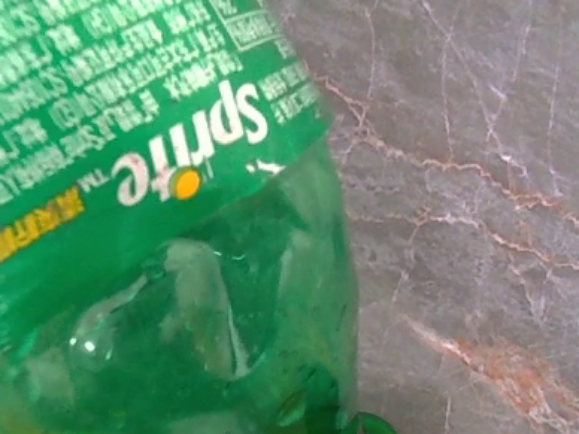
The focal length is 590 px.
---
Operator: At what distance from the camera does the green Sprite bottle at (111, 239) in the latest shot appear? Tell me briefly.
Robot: About 2.2 inches from the camera.
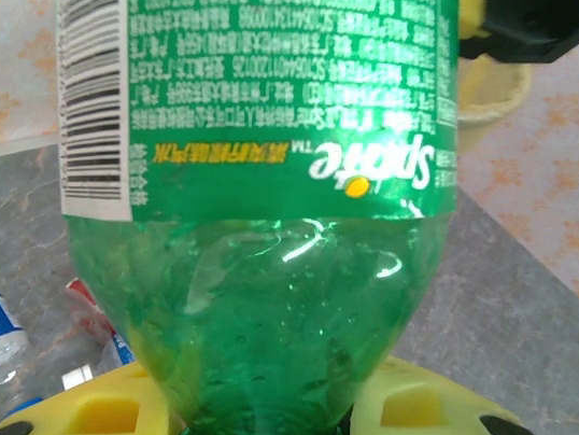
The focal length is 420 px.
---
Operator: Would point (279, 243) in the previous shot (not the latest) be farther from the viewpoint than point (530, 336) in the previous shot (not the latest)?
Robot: No.
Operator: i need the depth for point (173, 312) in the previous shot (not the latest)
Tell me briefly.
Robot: Depth: 2.4 inches.
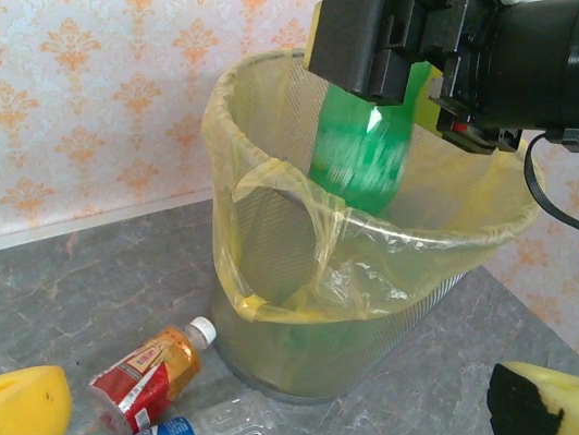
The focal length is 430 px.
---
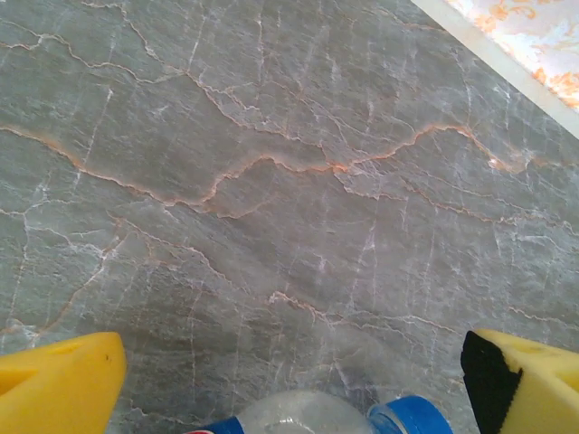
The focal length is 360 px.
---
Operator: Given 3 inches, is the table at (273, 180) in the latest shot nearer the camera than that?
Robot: No.
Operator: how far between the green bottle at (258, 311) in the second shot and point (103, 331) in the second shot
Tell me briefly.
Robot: Just about 13.7 inches.
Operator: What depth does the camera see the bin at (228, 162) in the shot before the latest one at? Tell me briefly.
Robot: Maybe 10.7 inches.
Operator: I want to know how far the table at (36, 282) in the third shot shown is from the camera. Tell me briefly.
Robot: About 18.8 inches.
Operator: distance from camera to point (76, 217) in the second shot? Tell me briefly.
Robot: 2.7 inches.
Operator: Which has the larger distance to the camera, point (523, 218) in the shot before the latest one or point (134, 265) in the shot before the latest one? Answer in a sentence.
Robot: Point (134, 265) in the shot before the latest one is deeper.
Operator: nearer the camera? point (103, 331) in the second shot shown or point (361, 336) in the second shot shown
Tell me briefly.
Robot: Closer: point (361, 336) in the second shot shown
